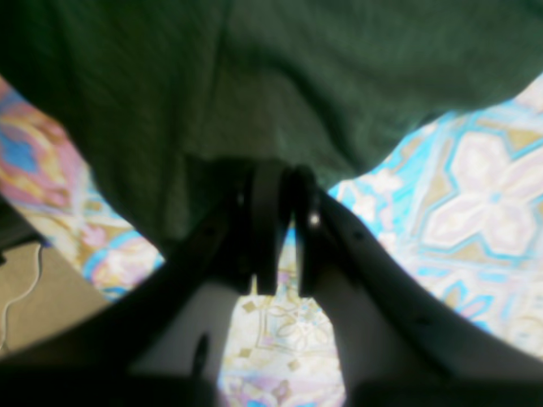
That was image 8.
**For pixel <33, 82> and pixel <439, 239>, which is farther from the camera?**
pixel <439, 239>

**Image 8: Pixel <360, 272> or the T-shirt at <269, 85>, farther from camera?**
T-shirt at <269, 85>

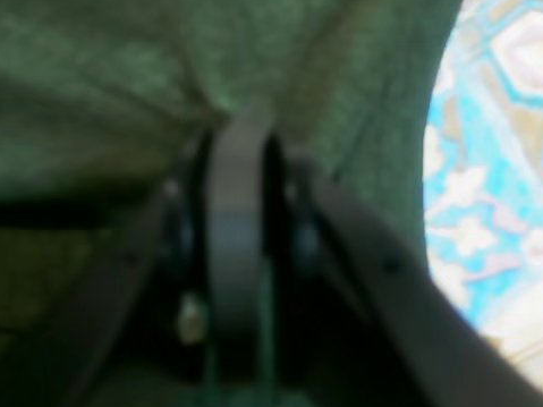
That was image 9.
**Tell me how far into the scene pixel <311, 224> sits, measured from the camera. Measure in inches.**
3.7

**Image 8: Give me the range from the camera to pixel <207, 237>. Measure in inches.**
3.2

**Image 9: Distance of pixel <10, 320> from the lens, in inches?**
6.3

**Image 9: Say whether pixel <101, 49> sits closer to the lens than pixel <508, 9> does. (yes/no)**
yes

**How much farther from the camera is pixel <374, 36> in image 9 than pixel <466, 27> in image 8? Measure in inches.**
1.4

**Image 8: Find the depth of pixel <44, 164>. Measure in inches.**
6.1

